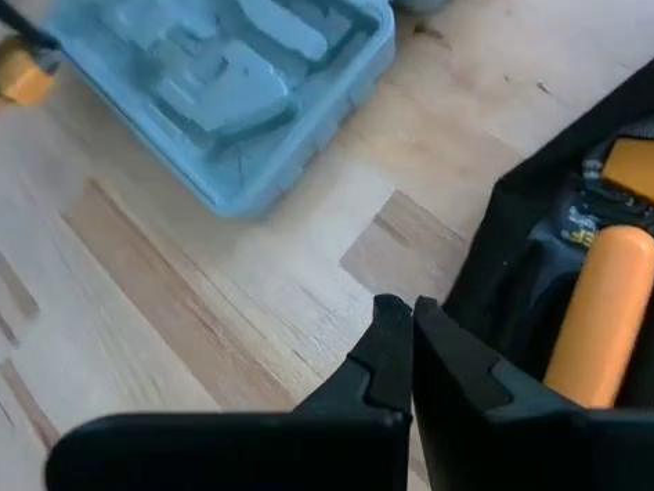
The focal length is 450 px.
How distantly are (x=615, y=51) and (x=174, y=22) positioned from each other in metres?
0.227

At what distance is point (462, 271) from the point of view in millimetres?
174

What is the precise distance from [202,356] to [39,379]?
10.7cm

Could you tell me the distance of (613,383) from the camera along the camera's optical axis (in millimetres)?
137

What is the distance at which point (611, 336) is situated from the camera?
0.137m

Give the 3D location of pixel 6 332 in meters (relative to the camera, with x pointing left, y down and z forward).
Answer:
(0.186, 0.051, 0.279)

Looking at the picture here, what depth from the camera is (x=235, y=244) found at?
0.231 m

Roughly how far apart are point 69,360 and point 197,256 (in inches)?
3.68

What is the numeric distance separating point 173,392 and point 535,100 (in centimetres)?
21.7

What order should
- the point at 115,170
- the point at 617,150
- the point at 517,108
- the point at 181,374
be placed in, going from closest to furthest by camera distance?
the point at 617,150
the point at 517,108
the point at 181,374
the point at 115,170

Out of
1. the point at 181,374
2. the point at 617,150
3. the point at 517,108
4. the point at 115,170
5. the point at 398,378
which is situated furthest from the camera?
the point at 115,170

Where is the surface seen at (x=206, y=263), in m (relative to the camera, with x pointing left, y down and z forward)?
(0.060, 0.009, 0.236)

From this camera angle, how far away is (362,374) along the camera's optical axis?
6.7 cm

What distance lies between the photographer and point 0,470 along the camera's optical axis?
25.8 cm

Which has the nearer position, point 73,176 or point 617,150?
point 617,150

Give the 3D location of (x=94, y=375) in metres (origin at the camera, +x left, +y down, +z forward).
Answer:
(0.121, 0.068, 0.248)

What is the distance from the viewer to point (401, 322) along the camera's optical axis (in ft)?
0.286

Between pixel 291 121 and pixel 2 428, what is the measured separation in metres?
0.232

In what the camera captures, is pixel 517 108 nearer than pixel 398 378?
No

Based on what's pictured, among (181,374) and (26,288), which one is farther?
(26,288)

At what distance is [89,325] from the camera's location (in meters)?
0.257

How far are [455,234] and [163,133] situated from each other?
0.525 ft

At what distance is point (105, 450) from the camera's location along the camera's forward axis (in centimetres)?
3.5
